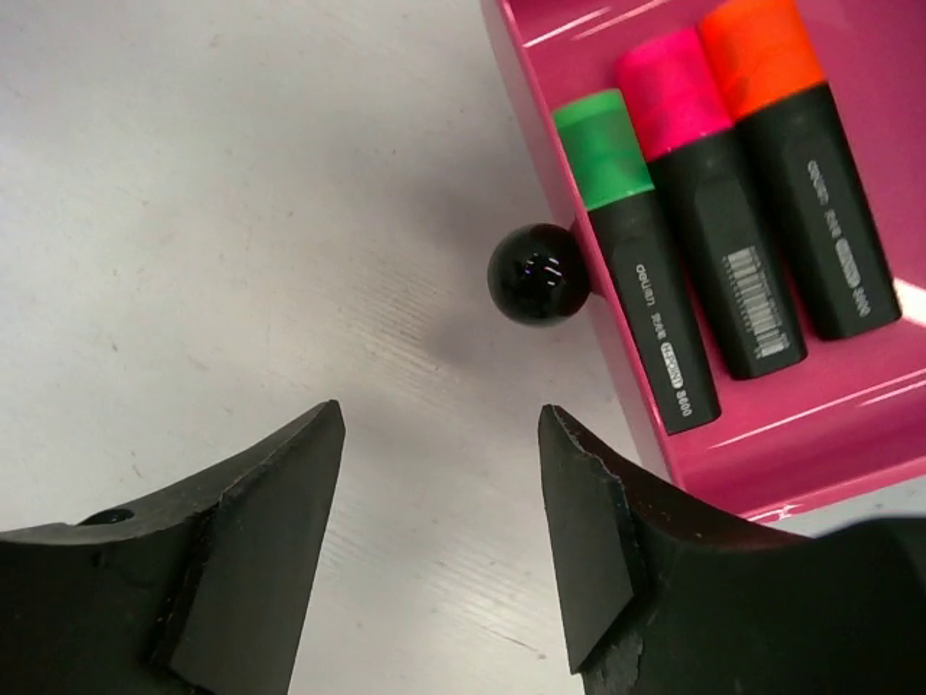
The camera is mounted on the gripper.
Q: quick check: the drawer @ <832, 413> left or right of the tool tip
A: It's right for the drawer @ <832, 413>.
